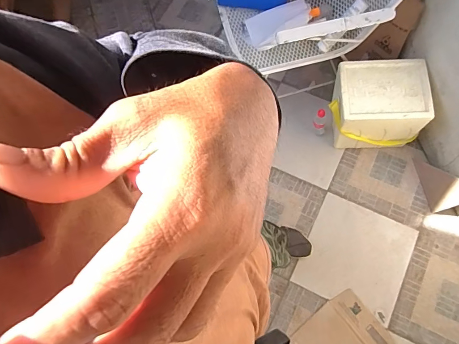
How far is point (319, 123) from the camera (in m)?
1.43
